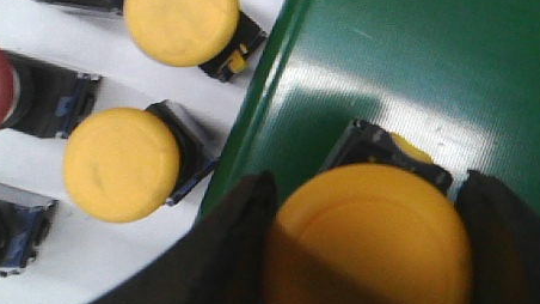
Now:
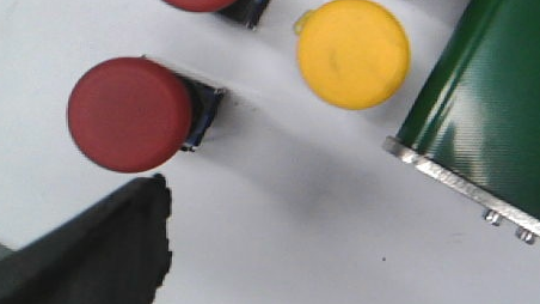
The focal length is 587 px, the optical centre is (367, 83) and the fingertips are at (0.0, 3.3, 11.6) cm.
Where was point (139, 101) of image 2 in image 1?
out of view
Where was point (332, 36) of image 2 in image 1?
[92, 153]
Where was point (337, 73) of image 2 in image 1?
[101, 188]
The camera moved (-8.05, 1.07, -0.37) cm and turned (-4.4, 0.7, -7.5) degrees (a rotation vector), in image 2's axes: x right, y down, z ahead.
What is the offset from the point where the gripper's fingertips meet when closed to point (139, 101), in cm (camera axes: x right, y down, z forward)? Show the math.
In image 1: out of view, so can't triangulate
Depth by eye ~ 19.2 cm
Right of the camera = (x - centre x) * depth / focal length = (139 - 367) * 19.2 / 587 = -7.5 cm
Down from the camera = (y - centre y) * depth / focal length = (101 - 83) * 19.2 / 587 = 0.6 cm
Offset = (right, down, depth) - fingertips = (-7.5, 0.6, 19.2) - (0.0, 3.3, 11.6) = (-7.5, -2.7, 7.6) cm
Is that point where the fingertips would close? no
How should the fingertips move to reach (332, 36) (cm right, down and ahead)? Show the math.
In image 1: (92, 153)
Lens distortion: small
Corrected for the turn = (92, 153) rotated by (4.4, -0.7, 7.5) degrees = (80, 71)
Parallax in x = 80 - 332 = -252 px
Pixels from centre = 80 - 367 = -287 px
Depth = (focal length * move right - pixels from centre * move ahead) / parallax = (587 * (-8.05) - (-287) * (-0.37)) / (-252) = (-4725.35 - 106.19) / (-252) = -4831.54 / (-252) = 19.2 cm
Right of the camera = (x - centre x) * depth / focal length = (332 - 367) * 19.2 / 587 = -1.1 cm
Down from the camera = (y - centre y) * depth / focal length = (36 - 83) * 19.2 / 587 = -1.5 cm
Offset = (right, down, depth) - fingertips = (-1.1, -1.5, 19.2) - (0.0, 3.3, 11.6) = (-1.1, -4.8, 7.6) cm
Is that point where the fingertips would close? no
